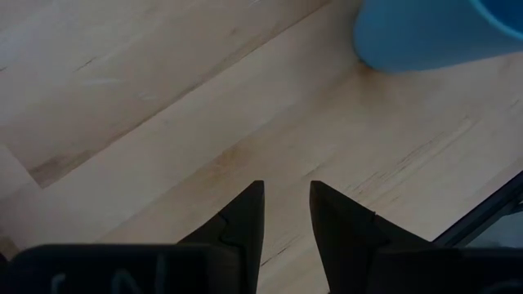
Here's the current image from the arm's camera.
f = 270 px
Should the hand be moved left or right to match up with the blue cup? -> right
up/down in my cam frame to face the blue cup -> up
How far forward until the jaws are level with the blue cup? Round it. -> 4 cm
